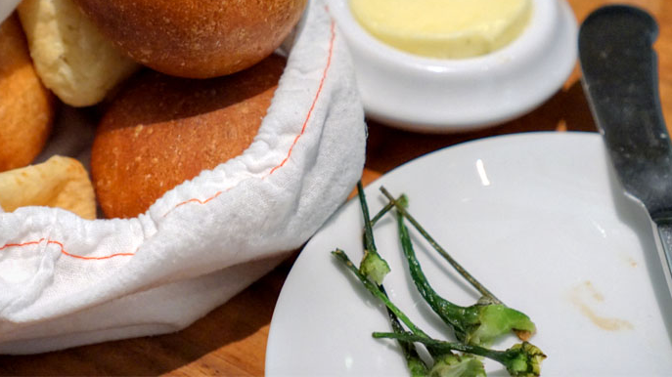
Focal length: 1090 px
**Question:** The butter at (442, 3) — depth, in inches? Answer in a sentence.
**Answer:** In this image, the depth of the butter at (442, 3) is roughly 14.8 in.

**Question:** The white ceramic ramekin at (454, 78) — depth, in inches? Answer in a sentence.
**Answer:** In this image, the depth of the white ceramic ramekin at (454, 78) is roughly 14.0 in.

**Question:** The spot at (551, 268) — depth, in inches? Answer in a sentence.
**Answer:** In this image, the depth of the spot at (551, 268) is roughly 12.7 in.

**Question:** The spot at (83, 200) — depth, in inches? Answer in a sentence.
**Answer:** In this image, the depth of the spot at (83, 200) is roughly 12.6 in.

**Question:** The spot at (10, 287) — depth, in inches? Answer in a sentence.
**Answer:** In this image, the depth of the spot at (10, 287) is roughly 11.2 in.

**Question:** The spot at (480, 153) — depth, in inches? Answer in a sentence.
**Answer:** In this image, the depth of the spot at (480, 153) is roughly 13.4 in.

